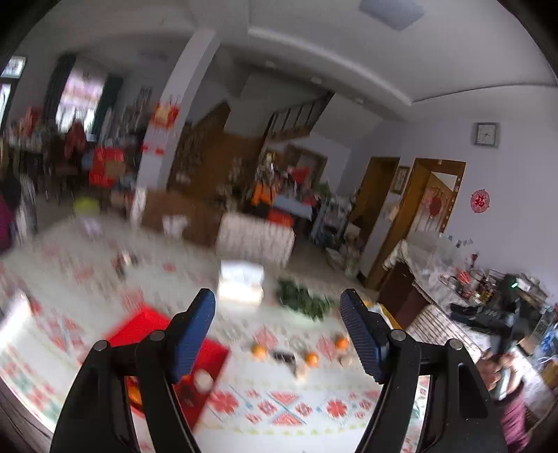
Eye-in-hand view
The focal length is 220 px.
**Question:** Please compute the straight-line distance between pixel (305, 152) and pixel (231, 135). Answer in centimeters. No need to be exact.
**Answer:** 176 cm

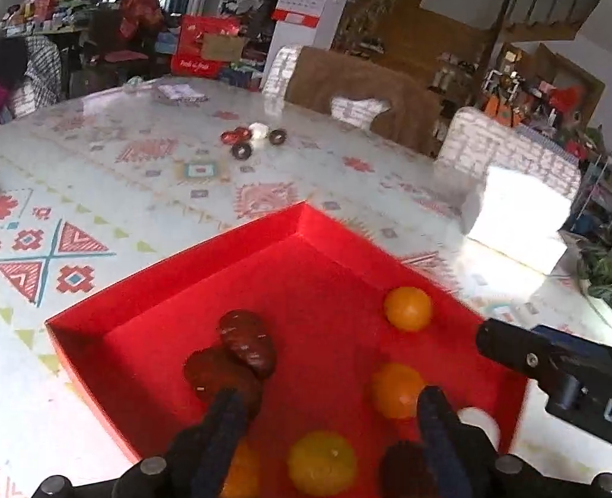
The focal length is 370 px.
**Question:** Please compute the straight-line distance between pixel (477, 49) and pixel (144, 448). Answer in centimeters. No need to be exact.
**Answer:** 427 cm

